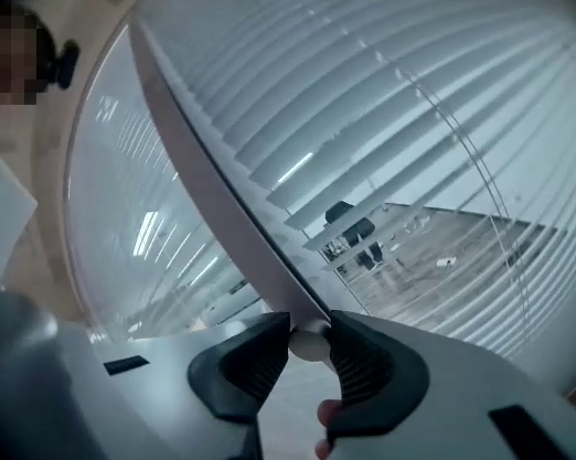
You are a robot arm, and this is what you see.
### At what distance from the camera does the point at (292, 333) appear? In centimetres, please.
9.1cm

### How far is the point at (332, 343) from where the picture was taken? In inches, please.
3.4in

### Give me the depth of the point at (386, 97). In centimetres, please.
9.3cm

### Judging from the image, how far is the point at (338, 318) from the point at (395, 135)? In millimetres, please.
131mm

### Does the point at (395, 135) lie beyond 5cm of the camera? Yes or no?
Yes

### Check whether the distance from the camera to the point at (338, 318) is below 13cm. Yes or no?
Yes

